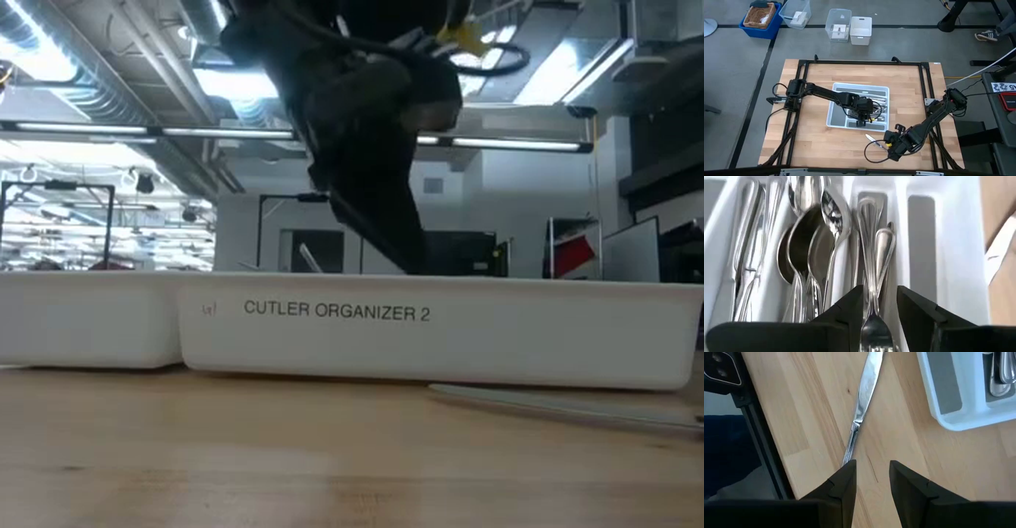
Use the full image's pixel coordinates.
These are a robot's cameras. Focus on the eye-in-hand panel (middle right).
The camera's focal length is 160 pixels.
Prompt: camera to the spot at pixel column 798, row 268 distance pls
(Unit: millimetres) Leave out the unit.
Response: 135

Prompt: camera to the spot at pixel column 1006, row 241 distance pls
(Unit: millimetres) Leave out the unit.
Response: 183

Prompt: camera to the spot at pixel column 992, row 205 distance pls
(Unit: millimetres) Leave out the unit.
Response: 192

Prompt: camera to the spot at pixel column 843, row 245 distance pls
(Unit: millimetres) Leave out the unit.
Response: 140

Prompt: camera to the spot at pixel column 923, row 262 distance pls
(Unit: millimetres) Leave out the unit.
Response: 172

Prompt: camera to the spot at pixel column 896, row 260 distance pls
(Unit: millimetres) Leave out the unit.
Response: 153

